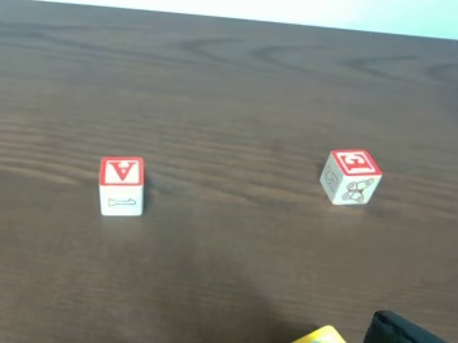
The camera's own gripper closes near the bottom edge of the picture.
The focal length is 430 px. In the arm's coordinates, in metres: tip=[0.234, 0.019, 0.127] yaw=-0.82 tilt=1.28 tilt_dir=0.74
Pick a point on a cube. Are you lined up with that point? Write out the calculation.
Cube: at (120, 170)
Where the gripper would land, going straight down: below the picture
Error right in the picture ≈ -0.026 m
Error up in the picture ≈ 0.177 m
Picture right, in the arm's axes = (cos(yaw), sin(yaw)) = (cos(-0.82), sin(-0.82)) = (0.682, -0.731)
Picture up, in the arm's axes = (-sin(yaw), cos(yaw)) = (0.731, 0.682)
Move = error right × picture right + error up × picture up = -0.026 × (0.682, -0.731) + 0.177 × (0.731, 0.682) = (0.112, 0.140) m
Goal = tip + move = (0.234, 0.019) + (0.112, 0.140) = (0.346, 0.159) m
Distance to move = √(0.112² + 0.140²) = 0.179 m
Lined up (within 0.02 m)? 0.179 ≥ 0.02, so no
